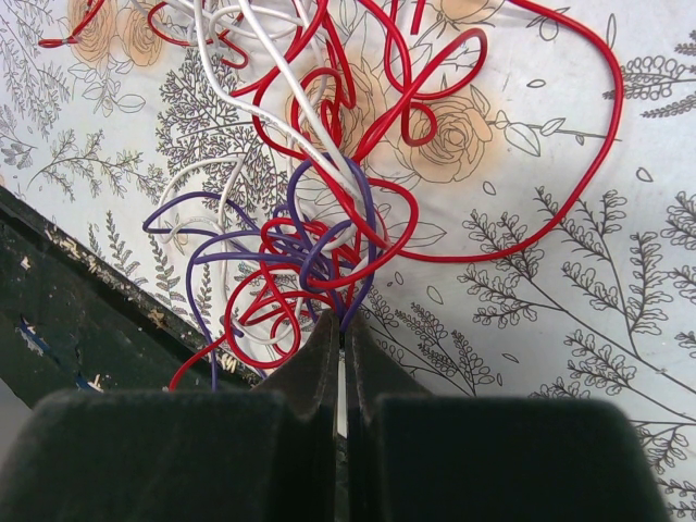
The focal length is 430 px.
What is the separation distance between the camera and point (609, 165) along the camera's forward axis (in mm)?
108

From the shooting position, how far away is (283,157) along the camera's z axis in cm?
15.8

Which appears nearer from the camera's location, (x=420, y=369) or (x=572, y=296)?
(x=572, y=296)

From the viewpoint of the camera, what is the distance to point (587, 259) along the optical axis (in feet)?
0.37

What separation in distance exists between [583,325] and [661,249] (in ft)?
0.09

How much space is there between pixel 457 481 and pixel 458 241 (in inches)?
4.18

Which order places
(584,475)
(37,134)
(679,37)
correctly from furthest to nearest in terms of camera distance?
1. (37,134)
2. (679,37)
3. (584,475)

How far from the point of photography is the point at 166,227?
197 mm

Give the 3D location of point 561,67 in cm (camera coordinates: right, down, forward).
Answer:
(5.6, -5.2, 11.0)

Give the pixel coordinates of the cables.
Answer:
(327,207)

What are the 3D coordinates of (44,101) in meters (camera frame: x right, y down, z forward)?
(-0.169, -0.091, 0.234)

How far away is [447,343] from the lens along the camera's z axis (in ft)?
0.45

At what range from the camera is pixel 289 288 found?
0.544 ft

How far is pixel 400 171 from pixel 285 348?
3.35 inches

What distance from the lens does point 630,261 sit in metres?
0.11

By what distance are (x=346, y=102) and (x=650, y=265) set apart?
0.10 metres

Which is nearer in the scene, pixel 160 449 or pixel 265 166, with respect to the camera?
pixel 160 449

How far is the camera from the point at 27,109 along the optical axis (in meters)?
0.24
